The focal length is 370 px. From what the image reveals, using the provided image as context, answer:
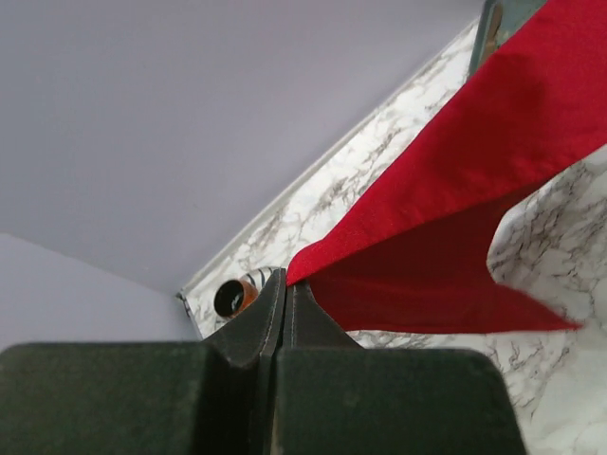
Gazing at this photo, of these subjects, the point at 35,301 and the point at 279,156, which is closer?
the point at 35,301

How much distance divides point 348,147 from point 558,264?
442 millimetres

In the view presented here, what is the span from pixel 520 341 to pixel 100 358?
0.560 m

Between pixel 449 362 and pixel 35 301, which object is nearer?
pixel 449 362

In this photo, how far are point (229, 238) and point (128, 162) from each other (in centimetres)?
28.4

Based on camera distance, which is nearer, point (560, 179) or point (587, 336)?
point (587, 336)

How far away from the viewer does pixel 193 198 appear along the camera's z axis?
728mm

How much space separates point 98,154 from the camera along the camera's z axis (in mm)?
589

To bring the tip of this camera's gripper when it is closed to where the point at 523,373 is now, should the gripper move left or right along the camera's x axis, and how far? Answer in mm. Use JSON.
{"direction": "right", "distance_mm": 283}

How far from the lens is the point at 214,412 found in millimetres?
43

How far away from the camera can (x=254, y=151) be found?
72.8 centimetres

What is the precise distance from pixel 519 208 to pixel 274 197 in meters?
0.476

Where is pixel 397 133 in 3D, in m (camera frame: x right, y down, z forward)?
(0.182, -0.197, 0.737)

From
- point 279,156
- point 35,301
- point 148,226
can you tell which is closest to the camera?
point 35,301

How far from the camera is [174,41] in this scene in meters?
0.542

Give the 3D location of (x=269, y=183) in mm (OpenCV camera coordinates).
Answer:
(-78, -104, 798)

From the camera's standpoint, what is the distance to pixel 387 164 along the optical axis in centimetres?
71.7

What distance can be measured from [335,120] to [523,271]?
0.457 metres

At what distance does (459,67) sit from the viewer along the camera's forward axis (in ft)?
2.410

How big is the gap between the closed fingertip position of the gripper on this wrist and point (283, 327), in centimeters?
6.1

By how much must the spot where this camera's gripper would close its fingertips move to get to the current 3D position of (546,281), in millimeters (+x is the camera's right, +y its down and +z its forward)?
(334, 48, 352)

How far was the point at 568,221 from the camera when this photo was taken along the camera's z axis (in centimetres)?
51.9

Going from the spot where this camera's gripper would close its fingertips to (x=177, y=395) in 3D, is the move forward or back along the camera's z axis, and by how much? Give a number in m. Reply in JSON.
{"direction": "back", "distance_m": 0.117}

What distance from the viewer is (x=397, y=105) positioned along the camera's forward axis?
769 mm

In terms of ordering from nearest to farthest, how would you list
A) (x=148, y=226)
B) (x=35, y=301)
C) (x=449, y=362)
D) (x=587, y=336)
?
(x=449, y=362)
(x=587, y=336)
(x=35, y=301)
(x=148, y=226)

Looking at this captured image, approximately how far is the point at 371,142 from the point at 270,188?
0.232 meters

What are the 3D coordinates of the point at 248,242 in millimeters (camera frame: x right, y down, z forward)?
(-123, 22, 805)
